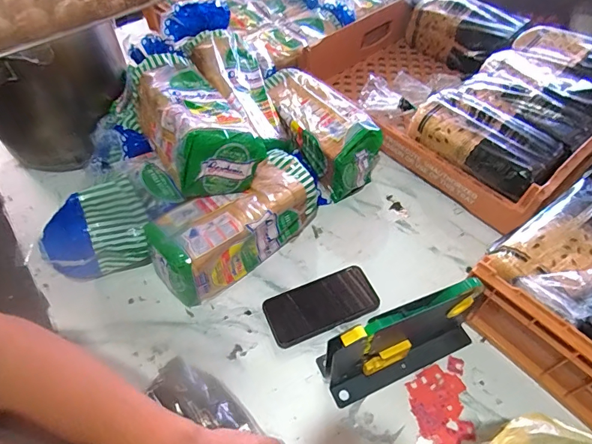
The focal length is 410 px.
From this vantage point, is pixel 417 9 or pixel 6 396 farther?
pixel 417 9

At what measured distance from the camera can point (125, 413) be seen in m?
0.369

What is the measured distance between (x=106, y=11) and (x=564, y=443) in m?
0.730

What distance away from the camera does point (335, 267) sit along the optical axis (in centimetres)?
66.7

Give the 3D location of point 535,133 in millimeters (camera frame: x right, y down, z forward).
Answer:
(409, -151, 697)

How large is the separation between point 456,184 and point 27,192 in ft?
2.637

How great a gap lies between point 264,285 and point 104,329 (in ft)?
0.820

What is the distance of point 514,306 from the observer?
0.519 m

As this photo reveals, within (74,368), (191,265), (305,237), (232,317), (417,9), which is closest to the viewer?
(74,368)

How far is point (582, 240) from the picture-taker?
531mm

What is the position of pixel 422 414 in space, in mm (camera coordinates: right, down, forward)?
(165, 251, 533)

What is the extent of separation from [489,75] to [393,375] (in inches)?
24.64

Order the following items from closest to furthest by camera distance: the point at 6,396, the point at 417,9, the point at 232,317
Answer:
the point at 6,396 → the point at 232,317 → the point at 417,9

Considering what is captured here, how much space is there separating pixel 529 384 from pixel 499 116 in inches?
17.21

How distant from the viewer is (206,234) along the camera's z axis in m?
0.581

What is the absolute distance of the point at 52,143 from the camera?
2.545 ft

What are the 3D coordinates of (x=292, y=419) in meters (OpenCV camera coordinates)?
(-0.004, 0.258, 0.534)

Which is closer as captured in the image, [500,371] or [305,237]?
[500,371]

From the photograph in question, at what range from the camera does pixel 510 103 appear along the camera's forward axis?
29.25 inches

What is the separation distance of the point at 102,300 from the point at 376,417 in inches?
17.52

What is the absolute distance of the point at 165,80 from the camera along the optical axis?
685mm

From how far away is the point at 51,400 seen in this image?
0.329 metres
